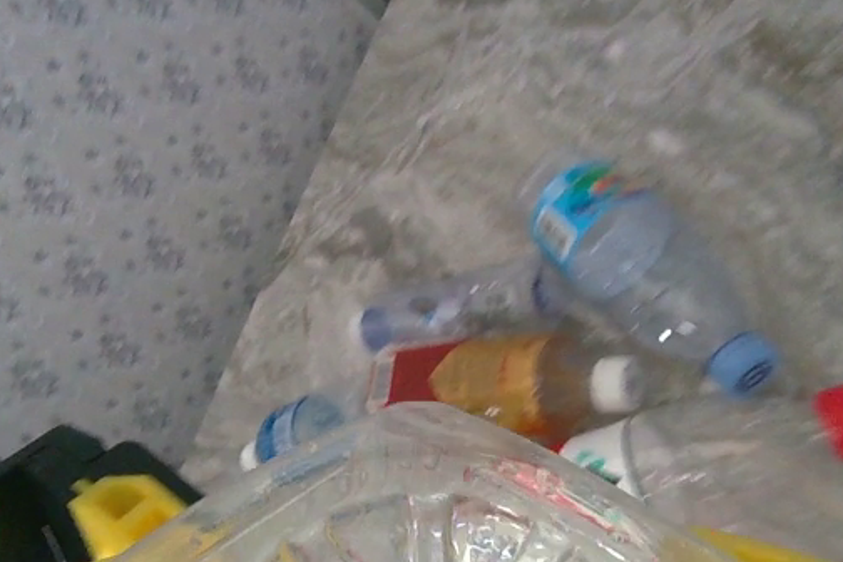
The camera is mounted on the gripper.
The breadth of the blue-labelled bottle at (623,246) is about 66 mm.
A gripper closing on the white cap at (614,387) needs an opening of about 29 mm.
